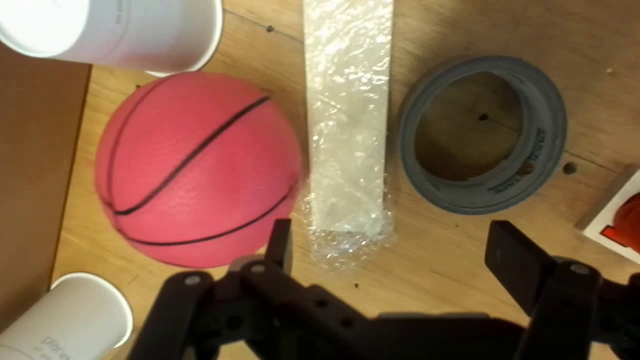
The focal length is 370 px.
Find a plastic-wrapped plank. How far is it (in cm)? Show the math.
Location: (347, 120)
Edge pixels: (307, 131), (386, 131)
Span in the image = 386 - 307 = 79 px
Physical span: about 5.5 cm
Depth = focal length * physical span / span in the image = 370 * 5.5 / 79 = 25.8 cm
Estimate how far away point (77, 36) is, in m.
0.163
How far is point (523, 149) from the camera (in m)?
0.238
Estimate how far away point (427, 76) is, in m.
0.226
